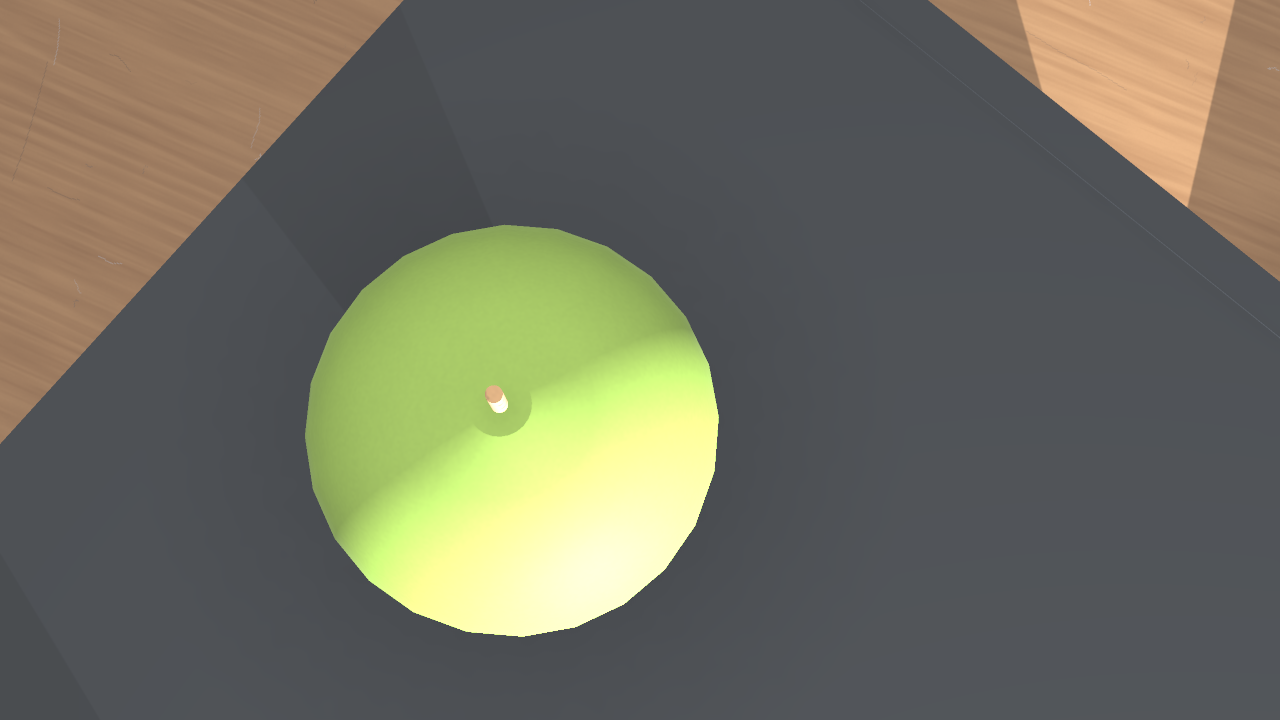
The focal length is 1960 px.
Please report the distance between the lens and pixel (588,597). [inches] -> 11.5 inches
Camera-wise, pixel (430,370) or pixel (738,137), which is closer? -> pixel (430,370)
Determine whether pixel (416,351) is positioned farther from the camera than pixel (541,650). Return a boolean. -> false
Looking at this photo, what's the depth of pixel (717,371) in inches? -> 13.4 inches
